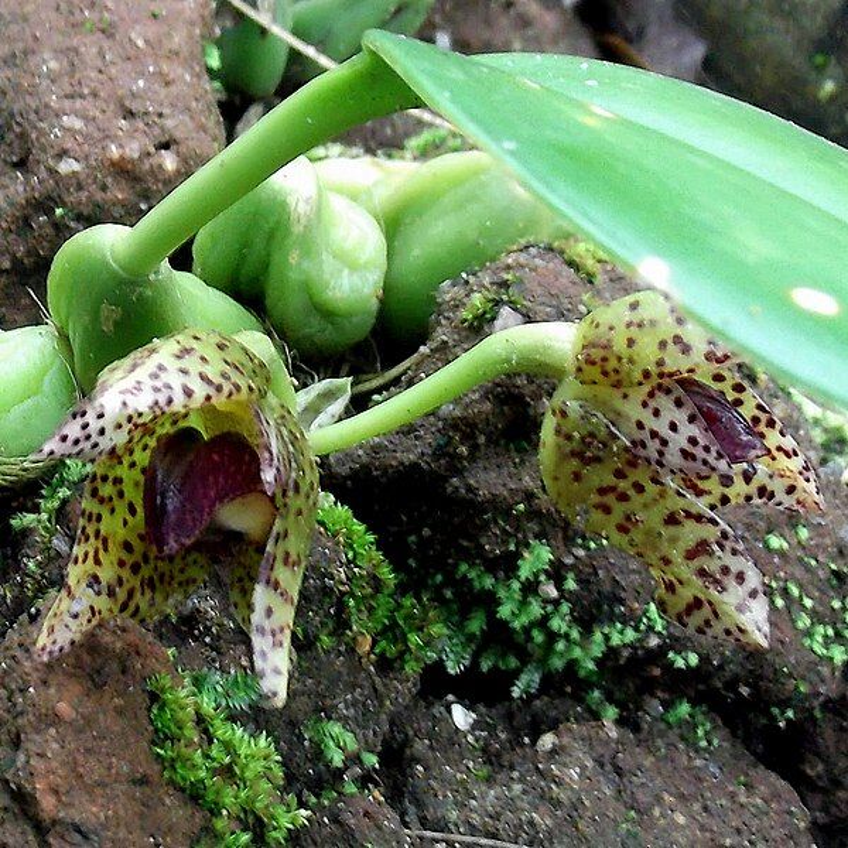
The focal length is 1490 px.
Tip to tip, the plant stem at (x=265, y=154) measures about 4.0 cm.
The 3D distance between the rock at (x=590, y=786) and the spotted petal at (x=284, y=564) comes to 7.2 cm.
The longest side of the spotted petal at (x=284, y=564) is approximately 3.7 cm.
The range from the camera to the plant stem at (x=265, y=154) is 17.8 cm.
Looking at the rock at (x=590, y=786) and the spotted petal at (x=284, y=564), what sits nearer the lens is the spotted petal.
